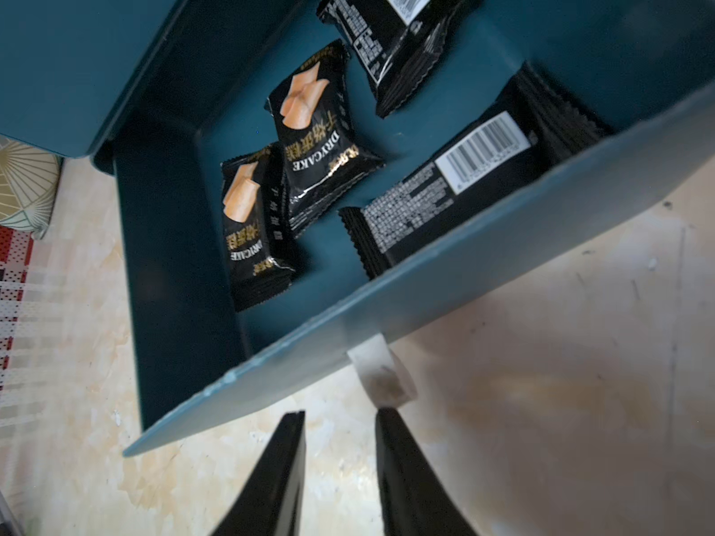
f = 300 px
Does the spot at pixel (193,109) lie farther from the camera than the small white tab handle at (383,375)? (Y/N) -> Y
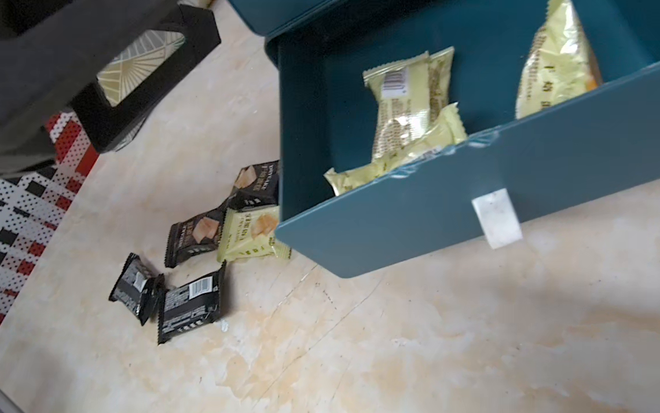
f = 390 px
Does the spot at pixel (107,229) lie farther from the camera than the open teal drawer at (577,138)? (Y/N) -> Y
